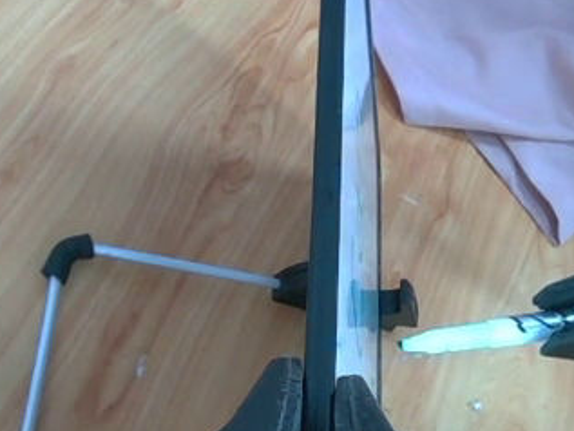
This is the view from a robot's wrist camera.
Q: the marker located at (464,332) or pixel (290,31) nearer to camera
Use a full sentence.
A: Of the marker located at (464,332) and pixel (290,31), nearest the camera position is the marker located at (464,332).
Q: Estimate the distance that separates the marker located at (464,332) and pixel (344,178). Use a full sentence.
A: A straight line from the marker located at (464,332) to pixel (344,178) would be 117 mm long.
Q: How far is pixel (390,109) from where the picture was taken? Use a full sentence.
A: From the look of it, pixel (390,109) is 456 mm from the camera.
